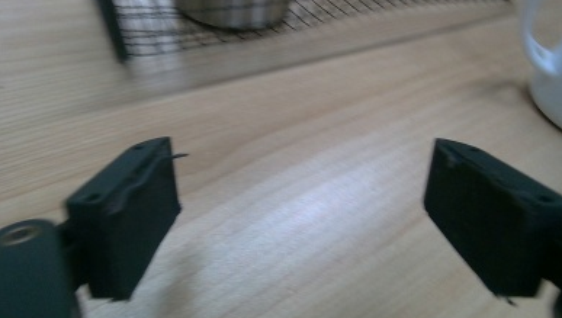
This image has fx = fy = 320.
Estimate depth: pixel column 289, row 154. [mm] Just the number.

162

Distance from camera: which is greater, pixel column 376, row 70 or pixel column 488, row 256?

pixel column 376, row 70

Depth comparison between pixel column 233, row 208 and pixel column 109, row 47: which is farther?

pixel column 109, row 47

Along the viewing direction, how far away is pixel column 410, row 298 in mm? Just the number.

130

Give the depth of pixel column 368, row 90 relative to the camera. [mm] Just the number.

200

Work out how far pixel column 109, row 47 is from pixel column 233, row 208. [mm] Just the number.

129

